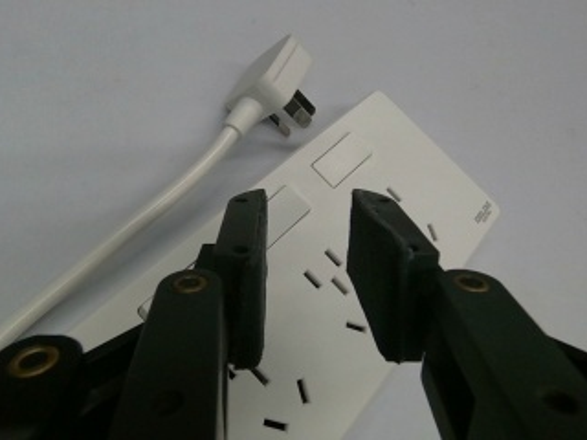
i need the depth for the white power strip @ (307, 329)
In meters, please. No need to be exact. Answer: 0.14 m.
What distance is there between the white power strip @ (307, 329) and the point at (257, 206)? In meters, please. No need to be exact. Answer: 0.06 m.
How far away from the viewer does the point at (320, 204) sit? In meters, please. No need to be exact. Answer: 0.16 m.
Farther one, the point at (257, 206) or the point at (15, 193)? Answer: The point at (15, 193).
Quick one: depth of the point at (573, 165)? In meters, please. No need to be exact. Answer: 0.26 m.
Pick the farther one: the point at (448, 44) or the point at (94, 369). Answer: The point at (448, 44).
Distance of the point at (472, 184) from the lens? In meters, please. No need to be exact. Answer: 0.19 m.
